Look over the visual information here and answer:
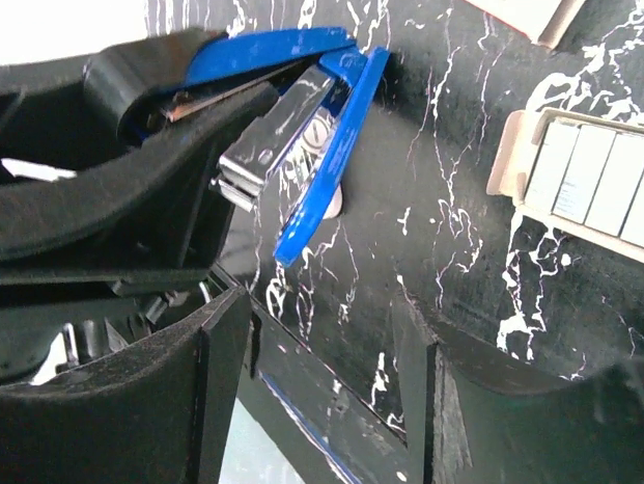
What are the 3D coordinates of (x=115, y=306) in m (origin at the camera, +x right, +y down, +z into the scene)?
(-0.073, 0.023, 0.162)

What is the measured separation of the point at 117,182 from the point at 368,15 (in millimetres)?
186

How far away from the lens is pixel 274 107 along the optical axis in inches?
7.05

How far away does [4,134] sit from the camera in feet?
0.492

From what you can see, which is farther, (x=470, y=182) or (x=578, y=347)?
(x=470, y=182)

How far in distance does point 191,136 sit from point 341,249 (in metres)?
0.165

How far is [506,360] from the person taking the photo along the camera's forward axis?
0.084 metres

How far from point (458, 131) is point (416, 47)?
5.2 centimetres

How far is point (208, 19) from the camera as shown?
42.8cm

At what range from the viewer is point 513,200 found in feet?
0.601

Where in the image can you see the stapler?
(328,136)

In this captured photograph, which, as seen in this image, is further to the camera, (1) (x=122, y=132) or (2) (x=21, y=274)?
(1) (x=122, y=132)

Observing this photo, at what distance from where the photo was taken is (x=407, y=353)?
105mm

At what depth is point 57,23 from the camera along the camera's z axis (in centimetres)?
56.5

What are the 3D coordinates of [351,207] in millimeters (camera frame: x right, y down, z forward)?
(19, -22, 288)

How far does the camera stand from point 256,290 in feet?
1.355

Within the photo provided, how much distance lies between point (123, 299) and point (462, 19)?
18.8cm

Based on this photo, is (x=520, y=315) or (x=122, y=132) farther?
(x=520, y=315)
